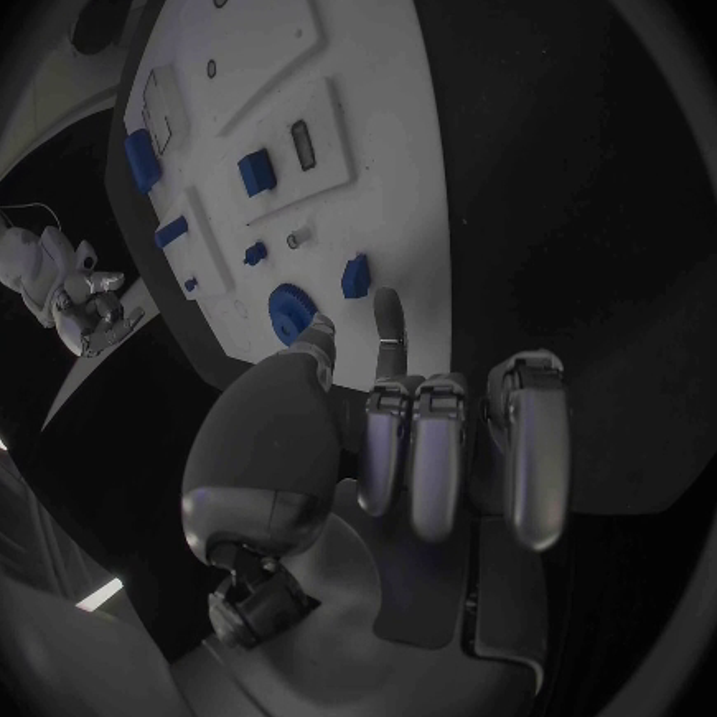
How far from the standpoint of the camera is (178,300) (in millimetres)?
377

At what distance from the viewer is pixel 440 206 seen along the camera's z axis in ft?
0.352

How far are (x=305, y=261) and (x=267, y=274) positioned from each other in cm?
5.5

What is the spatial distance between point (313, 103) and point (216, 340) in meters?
0.388

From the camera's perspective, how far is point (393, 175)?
109 mm

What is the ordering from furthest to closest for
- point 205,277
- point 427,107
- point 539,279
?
point 205,277 > point 539,279 > point 427,107

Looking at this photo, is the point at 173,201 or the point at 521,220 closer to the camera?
the point at 521,220

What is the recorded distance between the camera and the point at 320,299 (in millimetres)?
192

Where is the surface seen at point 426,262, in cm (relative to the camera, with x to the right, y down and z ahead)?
(4.2, -4.7, 13.1)

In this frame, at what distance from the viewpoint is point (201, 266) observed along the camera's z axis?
22.7 centimetres

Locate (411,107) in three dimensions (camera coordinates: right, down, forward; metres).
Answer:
(0.027, -0.099, 0.083)

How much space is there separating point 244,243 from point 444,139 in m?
0.187

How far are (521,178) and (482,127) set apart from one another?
29 millimetres

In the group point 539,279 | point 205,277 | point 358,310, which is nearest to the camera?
point 539,279

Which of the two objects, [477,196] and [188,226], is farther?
[188,226]

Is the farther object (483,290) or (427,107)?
(483,290)

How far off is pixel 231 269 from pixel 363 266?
0.173 metres

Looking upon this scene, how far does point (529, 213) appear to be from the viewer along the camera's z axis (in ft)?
0.293

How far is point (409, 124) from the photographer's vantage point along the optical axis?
88 millimetres

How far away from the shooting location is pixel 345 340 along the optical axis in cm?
20.7

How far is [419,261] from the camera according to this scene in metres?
0.132

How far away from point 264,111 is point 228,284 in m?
0.166

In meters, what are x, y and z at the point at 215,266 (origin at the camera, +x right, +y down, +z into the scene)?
(-0.162, -0.083, 0.216)
